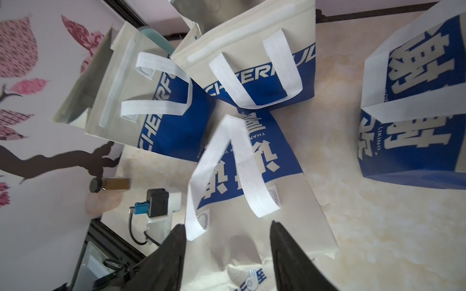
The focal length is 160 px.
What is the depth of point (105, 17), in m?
0.559
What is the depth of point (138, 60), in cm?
28.5
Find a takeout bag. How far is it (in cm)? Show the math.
Location: (250, 61)
Endpoints: (171, 56), (315, 56)
Size in pixels = 315 - 171 = 144 px
Actual size ≈ 21.7 cm
Distance from the camera = focal length · actual size / size in pixels = 160 · 21.7 / 144 = 24.1 cm
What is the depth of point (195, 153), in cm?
45.4
